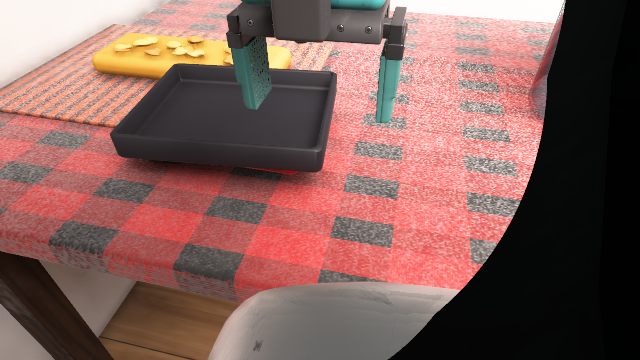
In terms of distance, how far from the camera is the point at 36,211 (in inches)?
20.27

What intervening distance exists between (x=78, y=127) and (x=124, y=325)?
0.741 meters

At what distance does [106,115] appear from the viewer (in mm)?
677

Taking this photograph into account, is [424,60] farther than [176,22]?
No

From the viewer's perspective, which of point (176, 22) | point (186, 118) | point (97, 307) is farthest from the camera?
point (97, 307)

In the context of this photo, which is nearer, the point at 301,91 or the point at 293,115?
the point at 293,115

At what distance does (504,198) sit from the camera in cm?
53.3

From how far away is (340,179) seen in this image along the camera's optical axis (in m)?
0.563

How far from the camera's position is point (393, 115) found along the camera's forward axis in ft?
2.271

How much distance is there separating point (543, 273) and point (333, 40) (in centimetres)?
25.5

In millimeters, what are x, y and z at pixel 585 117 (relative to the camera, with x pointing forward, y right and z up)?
(17, 12, 3)

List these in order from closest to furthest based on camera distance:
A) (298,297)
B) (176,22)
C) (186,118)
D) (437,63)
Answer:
(298,297)
(186,118)
(437,63)
(176,22)

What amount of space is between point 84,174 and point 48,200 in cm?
5.9

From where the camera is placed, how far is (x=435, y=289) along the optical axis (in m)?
0.099

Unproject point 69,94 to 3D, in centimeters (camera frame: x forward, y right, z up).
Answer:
(73.3, -46.7, 15.9)

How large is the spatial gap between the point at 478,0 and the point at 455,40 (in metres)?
0.285

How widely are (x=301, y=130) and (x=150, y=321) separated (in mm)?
917

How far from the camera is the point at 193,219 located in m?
0.504

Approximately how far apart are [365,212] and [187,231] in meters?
0.226

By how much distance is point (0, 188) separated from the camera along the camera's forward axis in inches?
21.60

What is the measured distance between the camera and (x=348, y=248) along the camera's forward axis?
468mm

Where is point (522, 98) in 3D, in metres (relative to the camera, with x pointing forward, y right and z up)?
(0.737, 0.380, 0.153)

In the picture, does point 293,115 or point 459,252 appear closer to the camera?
point 459,252
